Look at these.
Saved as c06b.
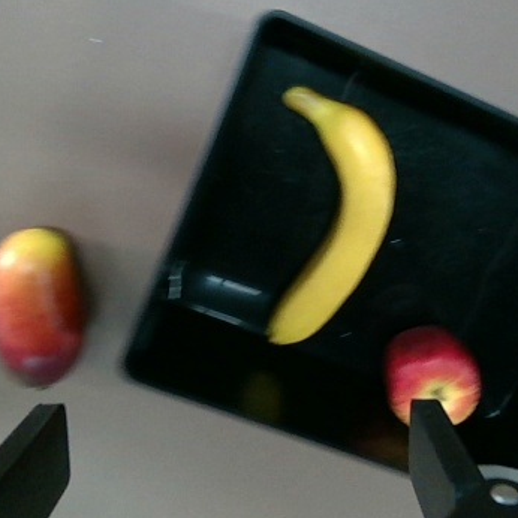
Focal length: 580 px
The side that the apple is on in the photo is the right.
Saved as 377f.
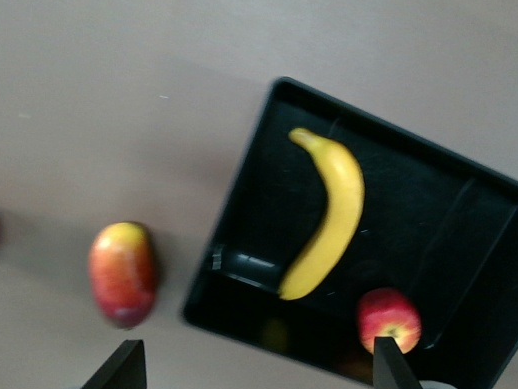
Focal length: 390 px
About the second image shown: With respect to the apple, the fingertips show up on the left side of the frame.
